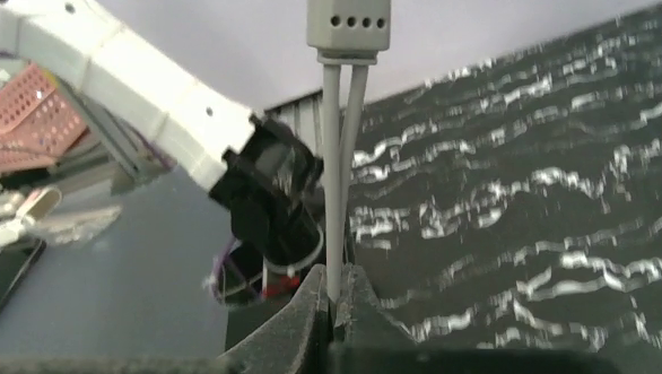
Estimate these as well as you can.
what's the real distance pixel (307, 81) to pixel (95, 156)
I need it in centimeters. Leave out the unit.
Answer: 39.8
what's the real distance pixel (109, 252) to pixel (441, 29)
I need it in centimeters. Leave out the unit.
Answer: 54.2
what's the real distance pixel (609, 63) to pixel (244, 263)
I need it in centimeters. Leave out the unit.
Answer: 48.1
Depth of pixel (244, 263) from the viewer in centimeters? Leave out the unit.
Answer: 52.8
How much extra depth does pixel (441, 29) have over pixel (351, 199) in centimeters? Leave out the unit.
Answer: 14.5
